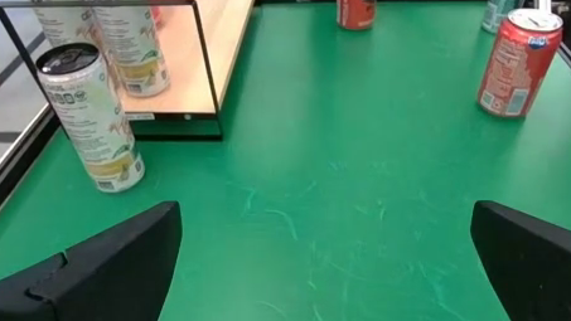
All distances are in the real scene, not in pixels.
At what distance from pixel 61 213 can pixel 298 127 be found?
285mm

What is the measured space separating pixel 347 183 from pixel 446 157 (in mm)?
124

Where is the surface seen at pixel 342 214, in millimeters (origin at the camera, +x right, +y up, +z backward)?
(58, -55, -419)

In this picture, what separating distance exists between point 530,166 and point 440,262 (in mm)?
179

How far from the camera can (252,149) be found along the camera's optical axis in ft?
1.624

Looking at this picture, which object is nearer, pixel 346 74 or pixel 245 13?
pixel 346 74

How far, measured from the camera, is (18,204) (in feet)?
1.451

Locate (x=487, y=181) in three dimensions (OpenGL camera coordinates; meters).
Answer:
(0.221, -0.023, -0.442)

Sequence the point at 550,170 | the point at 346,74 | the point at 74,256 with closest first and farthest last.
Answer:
the point at 74,256 → the point at 550,170 → the point at 346,74

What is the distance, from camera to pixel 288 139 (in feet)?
1.659

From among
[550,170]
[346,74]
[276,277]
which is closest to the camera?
[276,277]

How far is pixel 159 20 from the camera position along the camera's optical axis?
649mm

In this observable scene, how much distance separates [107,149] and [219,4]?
1.264 ft

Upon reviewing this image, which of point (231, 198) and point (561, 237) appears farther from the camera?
point (231, 198)

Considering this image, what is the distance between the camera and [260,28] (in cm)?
71.1

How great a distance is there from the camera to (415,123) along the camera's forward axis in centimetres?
51.5

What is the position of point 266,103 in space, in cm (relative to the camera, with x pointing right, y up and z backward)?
(-2.6, 7.8, -55.8)

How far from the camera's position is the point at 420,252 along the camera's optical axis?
0.383m

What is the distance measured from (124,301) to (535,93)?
535mm

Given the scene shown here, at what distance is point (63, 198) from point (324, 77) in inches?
14.71

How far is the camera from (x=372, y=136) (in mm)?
501

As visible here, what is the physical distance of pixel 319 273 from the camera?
370 millimetres

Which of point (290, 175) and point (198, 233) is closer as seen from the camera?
point (198, 233)
